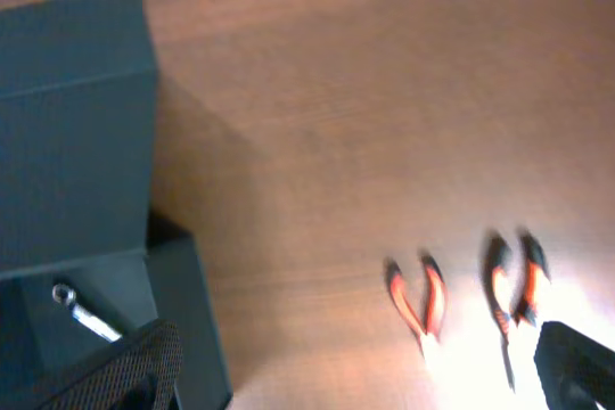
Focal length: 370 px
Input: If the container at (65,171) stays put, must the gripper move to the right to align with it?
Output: No.
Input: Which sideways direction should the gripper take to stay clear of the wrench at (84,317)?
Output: Right.
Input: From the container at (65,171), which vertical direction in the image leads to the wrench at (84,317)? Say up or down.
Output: Down.
